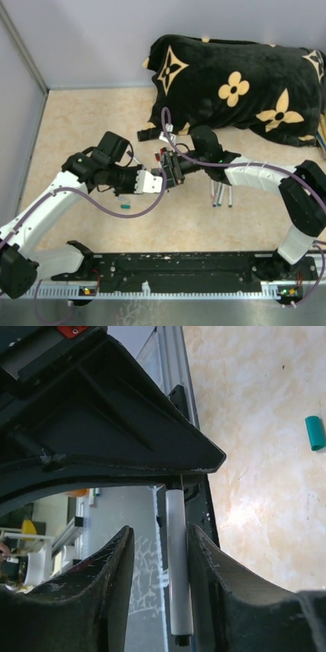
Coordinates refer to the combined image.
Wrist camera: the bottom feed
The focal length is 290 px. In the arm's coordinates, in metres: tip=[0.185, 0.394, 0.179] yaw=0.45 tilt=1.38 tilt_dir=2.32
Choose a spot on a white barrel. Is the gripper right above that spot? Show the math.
White barrel: at (178, 557)
Where the gripper would land: (161, 531)
Gap right in the picture ≈ 0.012 m
Gap up in the picture ≈ -0.015 m
Picture right, in the arm's axes = (cos(yaw), sin(yaw)) = (cos(0.45), sin(0.45)) = (0.900, 0.435)
Picture up, in the arm's axes = (-sin(yaw), cos(yaw)) = (-0.435, 0.900)
Move = gap right × picture right + gap up × picture up = 0.012 × (0.900, 0.435) + (-0.015) × (-0.435, 0.900) = (0.017, -0.008) m
New position = tip + move = (0.185, 0.394) + (0.017, -0.008) = (0.202, 0.386) m
Length of the move = √(0.017² + (-0.008)²) = 0.019 m
Lined up (within 0.02 m)? 0.019 < 0.02, so yes
